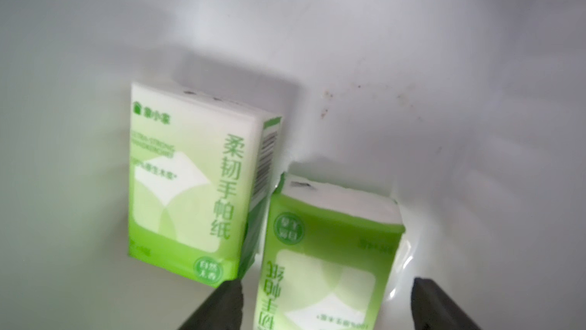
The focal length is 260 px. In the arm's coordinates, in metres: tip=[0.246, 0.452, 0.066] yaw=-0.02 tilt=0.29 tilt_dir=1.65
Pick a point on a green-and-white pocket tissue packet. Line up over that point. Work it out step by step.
Green-and-white pocket tissue packet: pixel (334, 229)
Spot straight below the gripper: (328, 279)
Error right in the image ~ 0.002 m
Error up in the image ~ 0.021 m
Image right, in the arm's axes = (cos(yaw), sin(yaw)) = (cos(-0.02), sin(-0.02)) = (1.000, -0.020)
Image up, in the arm's axes = (-sin(yaw), cos(yaw)) = (0.020, 1.000)
Move = error right * image right + error up * image up = 0.002 * (1.000, -0.020) + 0.021 * (0.020, 1.000) = (0.002, 0.021) m
Goal = tip + move = (0.246, 0.452) + (0.002, 0.021) = (0.248, 0.473) m
Distance to move = sqrt(0.002**2 + 0.021**2) = 0.021 m
Lined up to begin with (within 0.02 m)? 0.021 >= 0.02, so no
